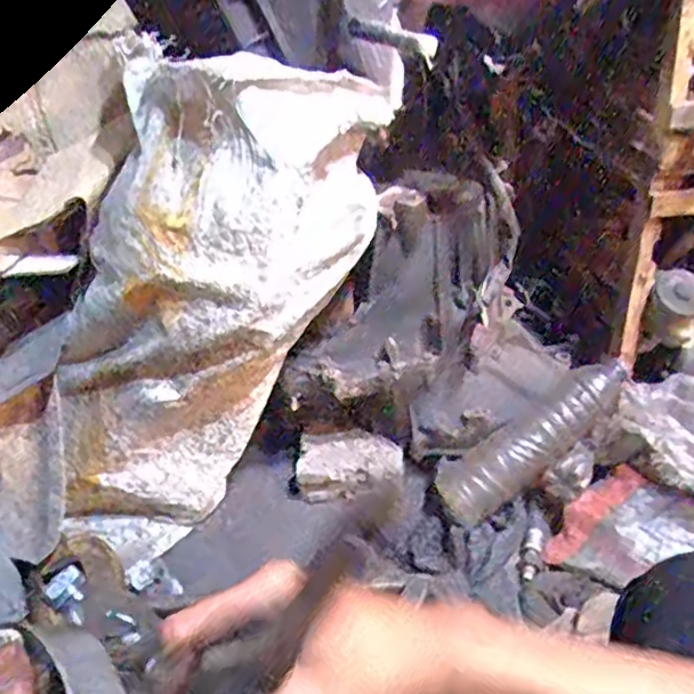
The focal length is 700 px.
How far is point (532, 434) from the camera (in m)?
0.955
